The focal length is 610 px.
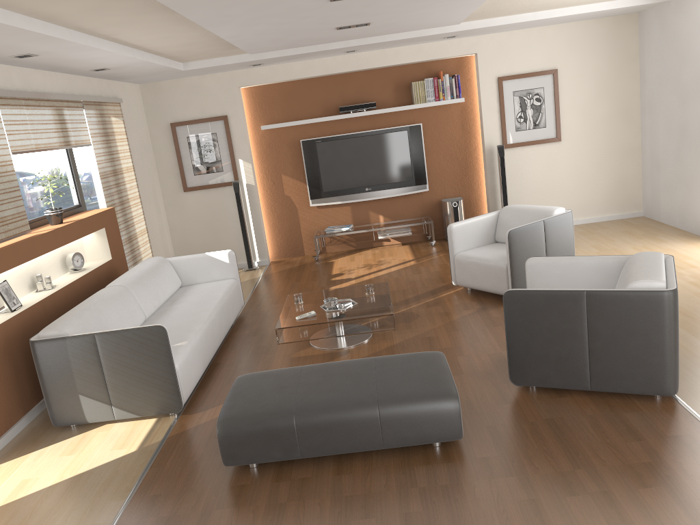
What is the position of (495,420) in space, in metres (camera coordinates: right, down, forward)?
(0.82, 0.89, 3.43)

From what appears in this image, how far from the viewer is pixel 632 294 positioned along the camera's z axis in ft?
10.7

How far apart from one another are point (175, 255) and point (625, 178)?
5986mm

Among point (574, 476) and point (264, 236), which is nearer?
point (574, 476)

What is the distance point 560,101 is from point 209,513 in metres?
6.58

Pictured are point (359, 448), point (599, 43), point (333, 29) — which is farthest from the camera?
point (599, 43)

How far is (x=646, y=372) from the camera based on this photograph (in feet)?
10.9

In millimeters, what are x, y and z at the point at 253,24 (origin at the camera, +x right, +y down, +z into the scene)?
(-714, -1754, 4475)

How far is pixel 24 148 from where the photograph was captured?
4.81m

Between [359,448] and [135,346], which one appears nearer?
[359,448]

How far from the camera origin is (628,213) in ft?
25.9

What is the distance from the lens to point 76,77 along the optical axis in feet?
19.4

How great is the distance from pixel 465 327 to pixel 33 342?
3.11m

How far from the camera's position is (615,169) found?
779 cm

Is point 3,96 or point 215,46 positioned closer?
point 3,96

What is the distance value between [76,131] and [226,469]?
3886 mm

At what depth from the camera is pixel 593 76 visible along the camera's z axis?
24.7 feet

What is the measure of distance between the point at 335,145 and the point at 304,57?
1231 millimetres

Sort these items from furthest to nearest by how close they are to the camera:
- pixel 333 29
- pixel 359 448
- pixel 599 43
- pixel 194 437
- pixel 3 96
1. pixel 599 43
2. pixel 333 29
3. pixel 3 96
4. pixel 194 437
5. pixel 359 448

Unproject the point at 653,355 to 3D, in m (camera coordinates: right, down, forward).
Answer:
(1.65, 0.50, 3.29)

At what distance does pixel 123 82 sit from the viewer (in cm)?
710

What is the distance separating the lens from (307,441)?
3141 millimetres

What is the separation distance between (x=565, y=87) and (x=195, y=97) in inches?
183
